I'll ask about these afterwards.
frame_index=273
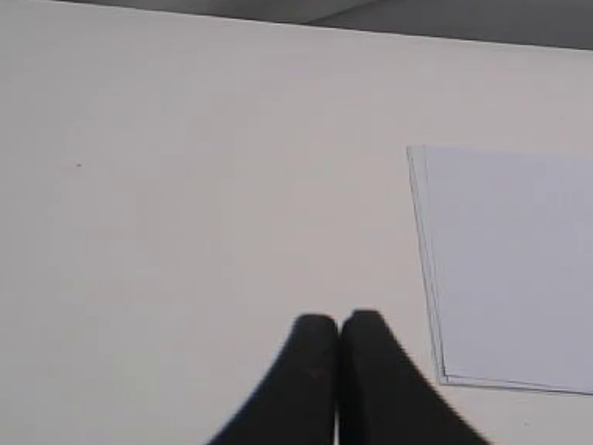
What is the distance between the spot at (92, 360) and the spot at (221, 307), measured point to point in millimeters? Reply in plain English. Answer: Taking depth into account, the spot at (92, 360) and the spot at (221, 307) are 64 millimetres apart.
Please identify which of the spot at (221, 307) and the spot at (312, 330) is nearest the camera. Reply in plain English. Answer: The nearer to the camera, of the spot at (221, 307) and the spot at (312, 330), is the spot at (312, 330).
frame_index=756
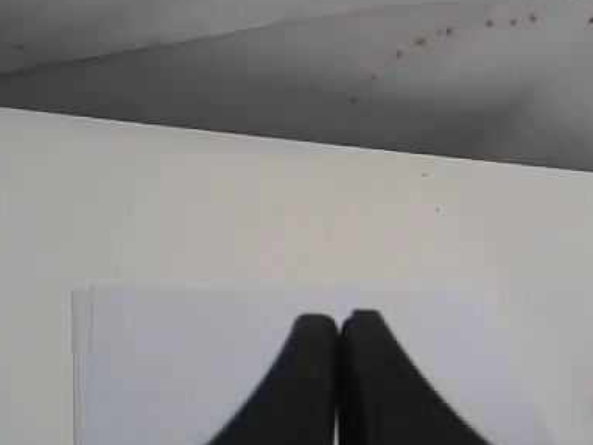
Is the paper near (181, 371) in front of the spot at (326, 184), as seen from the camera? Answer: yes
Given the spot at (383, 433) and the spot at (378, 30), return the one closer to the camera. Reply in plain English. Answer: From the camera's viewpoint, the closer of the spot at (383, 433) and the spot at (378, 30) is the spot at (383, 433).
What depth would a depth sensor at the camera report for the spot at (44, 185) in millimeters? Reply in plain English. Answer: From the viewpoint of this photo, the spot at (44, 185) is 560 millimetres away.
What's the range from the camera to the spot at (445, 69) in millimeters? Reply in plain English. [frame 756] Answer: The z-distance from the camera to the spot at (445, 69) is 786 millimetres.
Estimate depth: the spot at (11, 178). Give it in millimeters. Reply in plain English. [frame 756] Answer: The spot at (11, 178) lies at roughly 556 millimetres from the camera.
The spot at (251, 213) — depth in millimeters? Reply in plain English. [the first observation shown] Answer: The spot at (251, 213) is at a depth of 435 millimetres.
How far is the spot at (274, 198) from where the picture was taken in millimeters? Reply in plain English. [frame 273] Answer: The distance between the lens and the spot at (274, 198) is 449 millimetres.
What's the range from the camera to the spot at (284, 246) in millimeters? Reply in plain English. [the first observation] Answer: The range from the camera to the spot at (284, 246) is 415 millimetres.
